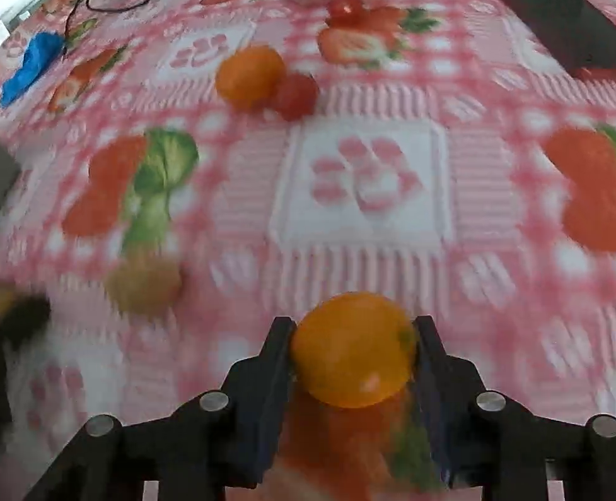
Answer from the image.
Tell me: the round orange fruit at (x=353, y=358) or the surface at (x=418, y=268), which is nearer the camera? Answer in a sentence. Answer: Between the round orange fruit at (x=353, y=358) and the surface at (x=418, y=268), the lens is nearest to the round orange fruit at (x=353, y=358).
How far off is the surface at (x=534, y=149) from whoever took this picture? Answer in a sentence. Answer: The scene depth at the surface at (x=534, y=149) is 0.154 meters.
Is the surface at (x=265, y=292) nearer the camera than the surface at (x=540, y=448) is? Answer: no
I need to know which of the surface at (x=362, y=180) and the surface at (x=205, y=386) is farther from the camera. Answer in a sentence. Answer: Comparing the surface at (x=205, y=386) and the surface at (x=362, y=180), the more distant object is the surface at (x=362, y=180).
What is the depth value of the surface at (x=183, y=331)? Answer in a sentence. Answer: As far as I can tell, the surface at (x=183, y=331) is 0.145 meters from the camera.
How far are the round orange fruit at (x=353, y=358) and the surface at (x=205, y=386) from each other? Answer in a sentence. Answer: Measured point to point, the round orange fruit at (x=353, y=358) and the surface at (x=205, y=386) are 0.063 meters apart.
Measure the straight-line distance from the surface at (x=534, y=149) to the surface at (x=418, y=268). Answer in a sentence. Answer: The segment joining the surface at (x=534, y=149) and the surface at (x=418, y=268) has a length of 0.084 meters.
